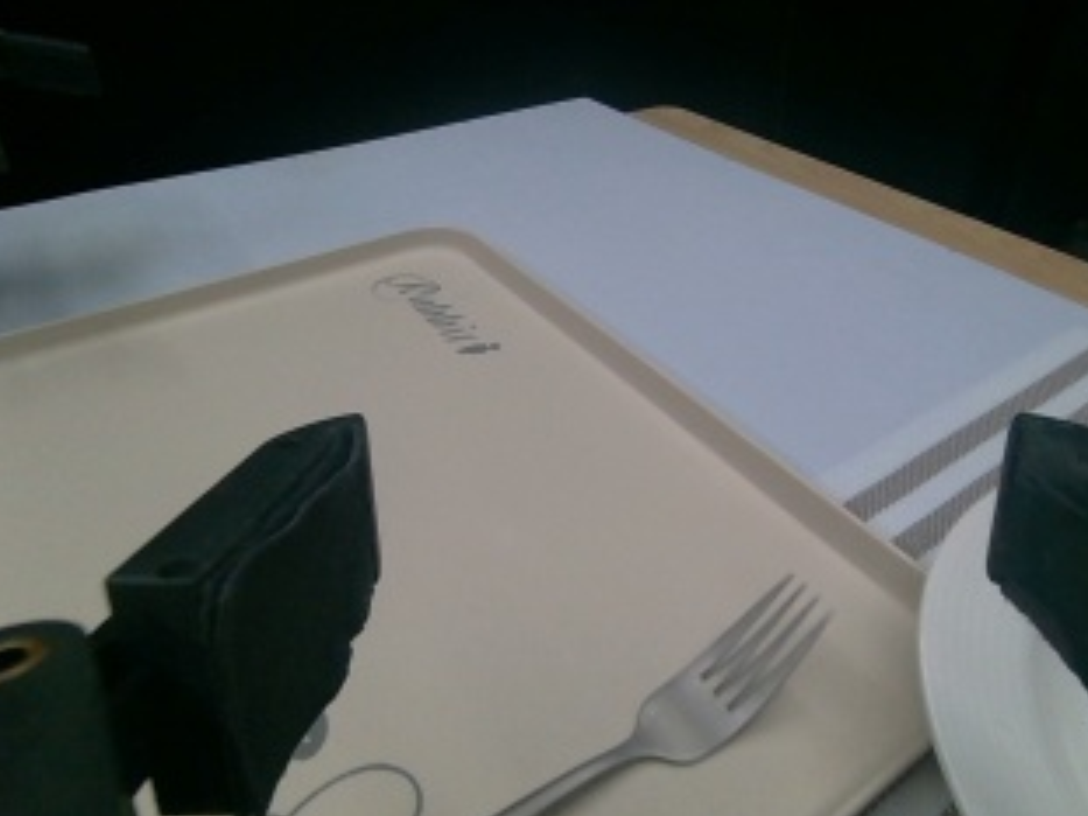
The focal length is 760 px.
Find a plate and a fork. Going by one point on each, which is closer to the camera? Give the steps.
Plate: at (1040, 768), depth ≈ 17.6 cm
Fork: at (711, 698), depth ≈ 21.7 cm
Comparison: 17.6 < 21.7
Closer to the camera: plate
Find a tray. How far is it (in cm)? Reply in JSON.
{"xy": [592, 520], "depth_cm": 27.7}
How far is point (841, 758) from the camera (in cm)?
20.4
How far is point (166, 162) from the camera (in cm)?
62.7
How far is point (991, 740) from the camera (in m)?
0.178
